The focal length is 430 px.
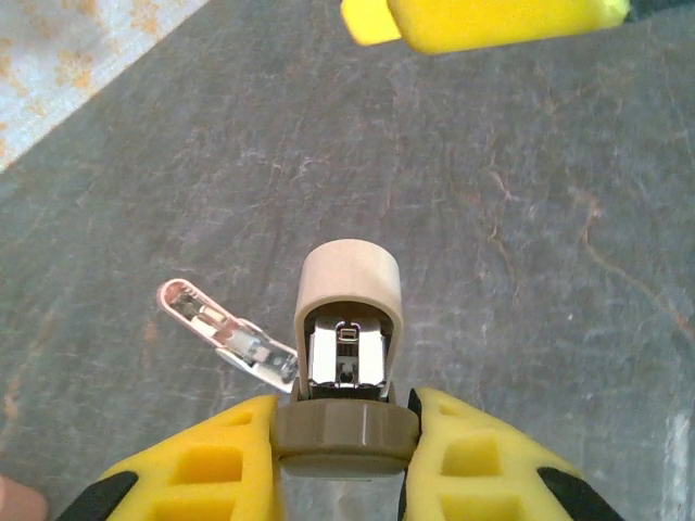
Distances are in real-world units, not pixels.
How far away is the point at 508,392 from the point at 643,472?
75 millimetres

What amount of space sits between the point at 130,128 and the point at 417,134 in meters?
0.35

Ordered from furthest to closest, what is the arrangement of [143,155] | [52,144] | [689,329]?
[52,144] > [143,155] > [689,329]

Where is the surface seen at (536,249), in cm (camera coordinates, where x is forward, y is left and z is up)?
(31.7, -14.5, 0.9)

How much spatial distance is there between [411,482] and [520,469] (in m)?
0.02

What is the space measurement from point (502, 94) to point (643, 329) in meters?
0.27

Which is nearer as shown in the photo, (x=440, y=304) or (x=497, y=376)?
(x=497, y=376)

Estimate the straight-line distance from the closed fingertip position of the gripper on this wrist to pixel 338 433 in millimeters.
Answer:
22

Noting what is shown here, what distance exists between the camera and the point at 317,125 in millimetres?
454

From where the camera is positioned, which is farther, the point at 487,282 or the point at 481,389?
the point at 487,282

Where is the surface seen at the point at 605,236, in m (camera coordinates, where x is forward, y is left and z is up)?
(0.314, -0.195, 0.019)

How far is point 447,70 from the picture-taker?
0.47 m

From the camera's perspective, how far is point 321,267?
0.09 m

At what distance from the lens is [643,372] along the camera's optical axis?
25.4 centimetres

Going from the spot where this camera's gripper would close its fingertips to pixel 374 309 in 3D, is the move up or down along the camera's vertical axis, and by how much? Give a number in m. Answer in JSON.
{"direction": "up", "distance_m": 0.025}

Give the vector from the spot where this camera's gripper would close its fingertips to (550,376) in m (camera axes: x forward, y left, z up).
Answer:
(0.170, -0.128, -0.036)

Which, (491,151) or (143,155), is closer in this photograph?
(491,151)

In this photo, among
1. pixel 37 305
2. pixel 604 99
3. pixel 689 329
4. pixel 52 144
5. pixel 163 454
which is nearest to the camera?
pixel 163 454

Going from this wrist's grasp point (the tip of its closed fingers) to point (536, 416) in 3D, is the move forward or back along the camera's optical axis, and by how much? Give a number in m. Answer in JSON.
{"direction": "forward", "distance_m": 0.157}

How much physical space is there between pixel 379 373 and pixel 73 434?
310 millimetres

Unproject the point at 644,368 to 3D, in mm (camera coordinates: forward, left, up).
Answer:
(255, -182, -65)

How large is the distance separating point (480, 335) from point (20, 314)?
15.21 inches

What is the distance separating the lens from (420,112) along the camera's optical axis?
43.6 cm

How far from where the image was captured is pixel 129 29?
612 mm

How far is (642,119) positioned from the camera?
37.5 cm

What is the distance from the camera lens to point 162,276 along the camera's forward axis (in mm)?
368

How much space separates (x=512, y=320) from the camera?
28.9 cm
